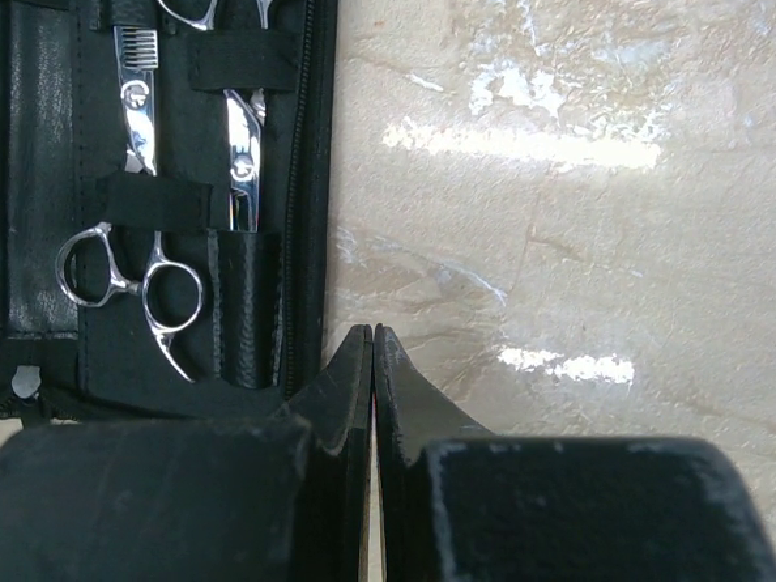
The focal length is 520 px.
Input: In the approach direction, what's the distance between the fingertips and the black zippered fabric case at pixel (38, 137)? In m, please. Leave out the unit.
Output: 0.071
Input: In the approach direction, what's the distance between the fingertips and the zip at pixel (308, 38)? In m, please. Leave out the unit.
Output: 0.080
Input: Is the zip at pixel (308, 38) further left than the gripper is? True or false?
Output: True.
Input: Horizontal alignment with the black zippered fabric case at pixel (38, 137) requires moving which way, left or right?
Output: left
